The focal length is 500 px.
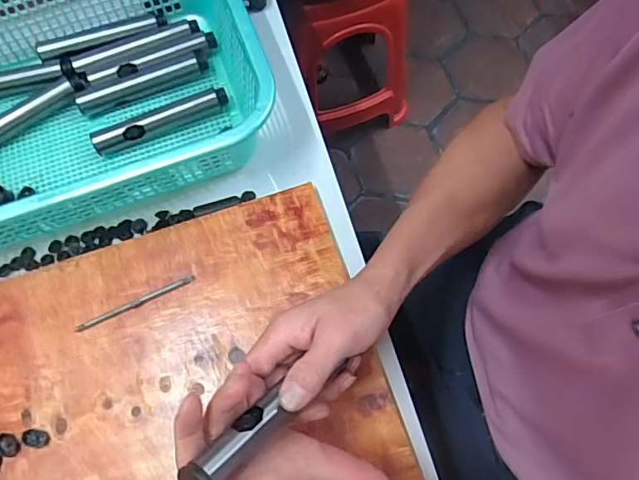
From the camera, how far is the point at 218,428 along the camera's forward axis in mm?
316

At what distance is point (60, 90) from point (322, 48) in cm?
60.4

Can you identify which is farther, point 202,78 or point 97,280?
point 202,78

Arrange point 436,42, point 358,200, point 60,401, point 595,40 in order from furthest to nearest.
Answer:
point 436,42 > point 358,200 > point 60,401 > point 595,40

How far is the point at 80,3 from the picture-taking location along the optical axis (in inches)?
22.53

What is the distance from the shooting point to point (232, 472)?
0.291 metres

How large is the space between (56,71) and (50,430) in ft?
1.268

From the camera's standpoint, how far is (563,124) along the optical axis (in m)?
0.357

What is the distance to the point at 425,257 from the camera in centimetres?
41.4

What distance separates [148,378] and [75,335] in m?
0.083

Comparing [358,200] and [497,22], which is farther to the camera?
[497,22]

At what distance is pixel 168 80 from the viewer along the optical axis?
572 millimetres

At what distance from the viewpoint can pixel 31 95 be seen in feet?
1.894

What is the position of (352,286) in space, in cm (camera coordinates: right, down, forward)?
(2.5, 3.6, 38.4)

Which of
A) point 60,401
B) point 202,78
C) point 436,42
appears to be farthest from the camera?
point 436,42

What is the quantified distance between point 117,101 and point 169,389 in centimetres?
32.6

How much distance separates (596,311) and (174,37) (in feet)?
1.709

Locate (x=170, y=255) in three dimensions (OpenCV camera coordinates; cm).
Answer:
(-14.7, 1.5, 49.4)

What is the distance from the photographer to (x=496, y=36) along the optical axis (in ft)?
4.598

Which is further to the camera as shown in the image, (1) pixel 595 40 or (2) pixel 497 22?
(2) pixel 497 22

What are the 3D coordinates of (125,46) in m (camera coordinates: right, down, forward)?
(-0.225, -0.225, 0.583)

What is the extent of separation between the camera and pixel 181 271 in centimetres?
48.7

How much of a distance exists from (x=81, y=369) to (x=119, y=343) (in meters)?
0.040
